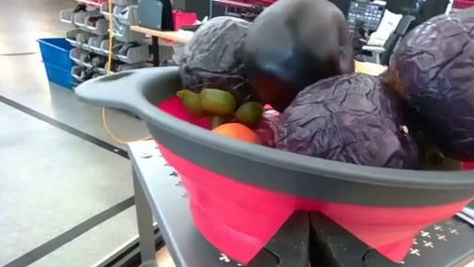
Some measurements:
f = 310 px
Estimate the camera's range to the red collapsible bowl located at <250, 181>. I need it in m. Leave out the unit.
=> 0.111
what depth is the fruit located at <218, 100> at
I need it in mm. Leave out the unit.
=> 174
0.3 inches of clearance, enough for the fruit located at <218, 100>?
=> No.
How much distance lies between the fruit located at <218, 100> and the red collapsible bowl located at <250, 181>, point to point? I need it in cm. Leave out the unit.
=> 8.1
